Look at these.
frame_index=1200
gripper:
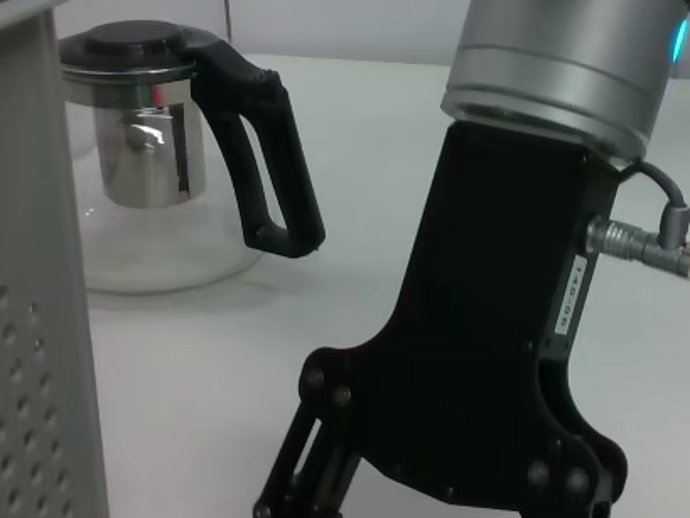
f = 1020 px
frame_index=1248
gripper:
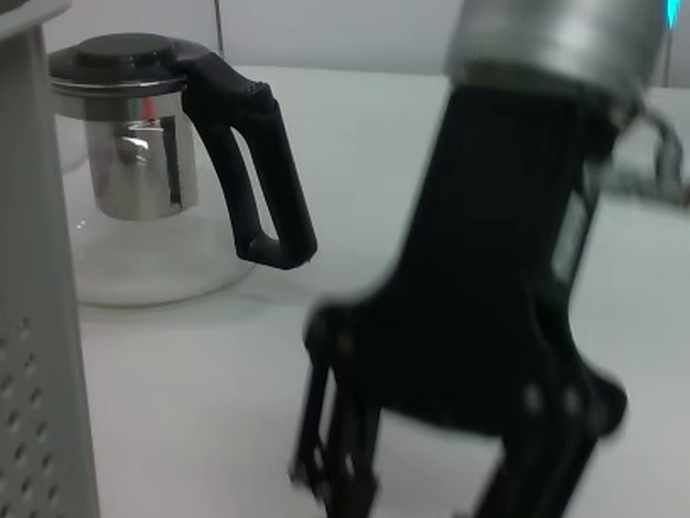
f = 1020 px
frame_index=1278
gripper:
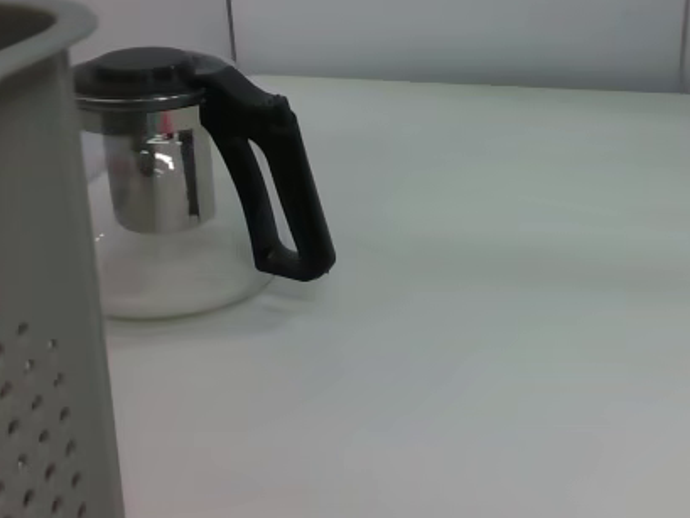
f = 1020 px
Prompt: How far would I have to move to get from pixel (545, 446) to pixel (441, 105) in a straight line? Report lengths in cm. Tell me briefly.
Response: approx 44.6cm

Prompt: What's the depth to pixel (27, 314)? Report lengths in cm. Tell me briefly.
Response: 24.6cm from the camera.

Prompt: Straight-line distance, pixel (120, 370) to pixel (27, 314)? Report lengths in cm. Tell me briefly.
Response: Roughly 23.4cm in a straight line.

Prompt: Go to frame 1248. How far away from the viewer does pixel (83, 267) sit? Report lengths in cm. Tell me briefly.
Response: 53.0cm, roughly.

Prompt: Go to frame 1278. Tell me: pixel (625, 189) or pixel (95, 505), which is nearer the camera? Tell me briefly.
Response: Closer: pixel (95, 505)

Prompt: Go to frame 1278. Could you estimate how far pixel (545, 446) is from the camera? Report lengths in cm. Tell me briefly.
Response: 40.7cm from the camera.

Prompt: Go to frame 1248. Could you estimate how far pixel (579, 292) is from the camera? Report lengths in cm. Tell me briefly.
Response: It's 50.9cm away.

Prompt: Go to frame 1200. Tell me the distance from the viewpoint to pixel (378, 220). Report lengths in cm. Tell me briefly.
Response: Estimated at 58.4cm.

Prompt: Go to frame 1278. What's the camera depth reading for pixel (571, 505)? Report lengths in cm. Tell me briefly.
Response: Roughly 37.5cm.

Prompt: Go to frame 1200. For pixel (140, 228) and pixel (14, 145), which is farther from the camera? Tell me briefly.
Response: It would be pixel (140, 228).

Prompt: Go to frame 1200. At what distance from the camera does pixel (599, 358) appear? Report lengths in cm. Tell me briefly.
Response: The camera is 44.7cm from pixel (599, 358).

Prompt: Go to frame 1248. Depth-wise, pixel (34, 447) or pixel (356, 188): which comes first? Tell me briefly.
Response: Looks like pixel (34, 447).

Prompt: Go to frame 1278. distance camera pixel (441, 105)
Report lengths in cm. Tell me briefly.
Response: The camera is 80.7cm from pixel (441, 105).

